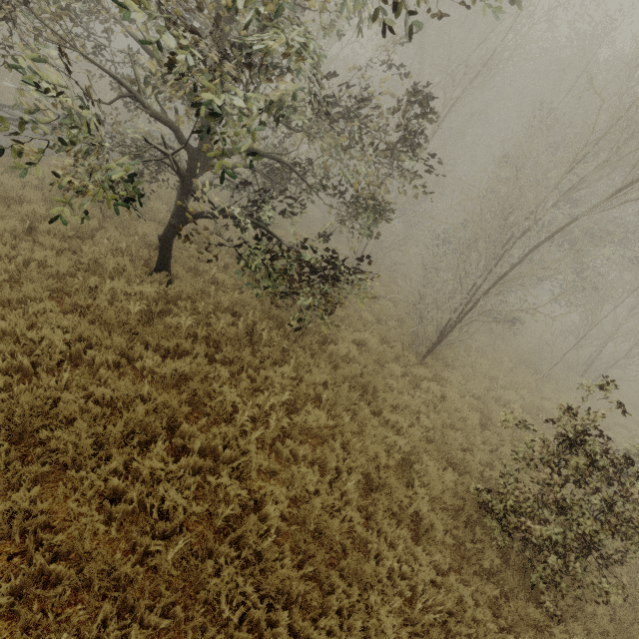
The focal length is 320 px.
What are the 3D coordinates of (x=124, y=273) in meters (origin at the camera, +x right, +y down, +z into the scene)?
(-4.47, -1.06, 7.31)

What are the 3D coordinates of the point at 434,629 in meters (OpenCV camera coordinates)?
(1.45, 3.89, 4.01)

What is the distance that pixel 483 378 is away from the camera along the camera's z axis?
11617mm

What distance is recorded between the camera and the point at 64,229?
793 centimetres

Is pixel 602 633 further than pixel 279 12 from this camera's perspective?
Yes

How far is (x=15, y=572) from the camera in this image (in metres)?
3.29

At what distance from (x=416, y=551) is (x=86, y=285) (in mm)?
7844

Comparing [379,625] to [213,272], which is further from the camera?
[213,272]

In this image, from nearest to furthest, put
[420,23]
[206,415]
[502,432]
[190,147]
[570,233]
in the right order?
1. [420,23]
2. [206,415]
3. [190,147]
4. [502,432]
5. [570,233]

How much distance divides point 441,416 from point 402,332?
4104 mm

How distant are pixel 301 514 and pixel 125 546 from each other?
7.49ft

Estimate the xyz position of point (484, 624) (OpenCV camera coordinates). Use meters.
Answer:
(2.38, 4.39, 4.60)

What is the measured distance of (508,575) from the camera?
207 inches

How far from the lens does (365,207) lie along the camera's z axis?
813 centimetres

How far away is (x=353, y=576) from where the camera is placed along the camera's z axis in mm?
4246

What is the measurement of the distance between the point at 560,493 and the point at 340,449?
10.8 ft

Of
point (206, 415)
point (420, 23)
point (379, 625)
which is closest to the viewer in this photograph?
point (420, 23)

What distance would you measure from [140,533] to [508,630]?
5464 mm

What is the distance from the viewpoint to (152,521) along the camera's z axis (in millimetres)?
3936

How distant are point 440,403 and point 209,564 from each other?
22.7ft

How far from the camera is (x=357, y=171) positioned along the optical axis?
6867 millimetres

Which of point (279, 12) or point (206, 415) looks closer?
point (279, 12)

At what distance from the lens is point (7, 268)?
6.35 meters
